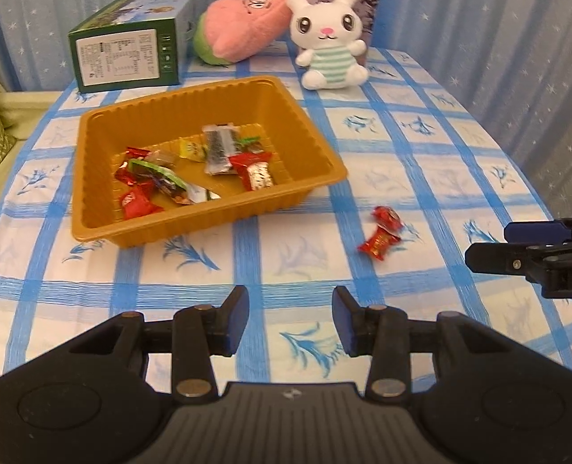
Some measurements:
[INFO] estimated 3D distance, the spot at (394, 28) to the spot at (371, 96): 35.7 cm
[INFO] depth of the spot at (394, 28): 72.0 cm
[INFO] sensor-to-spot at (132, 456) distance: 4.2 cm
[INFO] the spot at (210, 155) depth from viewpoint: 38.5 cm
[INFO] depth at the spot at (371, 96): 55.3 cm
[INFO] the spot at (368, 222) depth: 37.3 cm
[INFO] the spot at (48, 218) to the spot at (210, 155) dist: 21.9 cm
